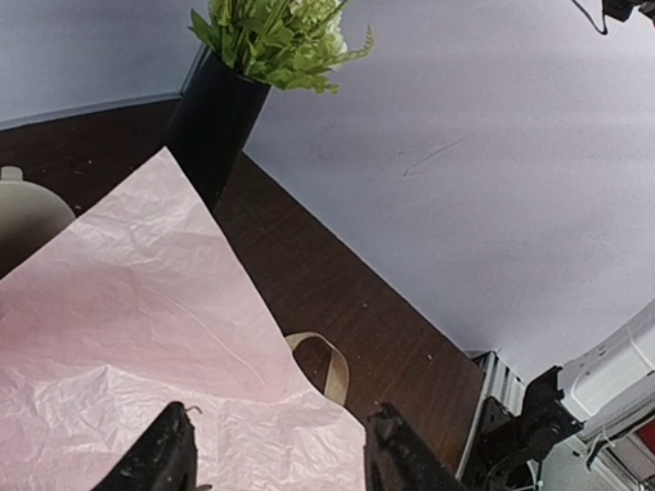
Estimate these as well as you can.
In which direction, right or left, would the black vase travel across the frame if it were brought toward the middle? right
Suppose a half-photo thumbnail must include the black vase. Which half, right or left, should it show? left
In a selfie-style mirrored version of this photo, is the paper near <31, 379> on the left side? no
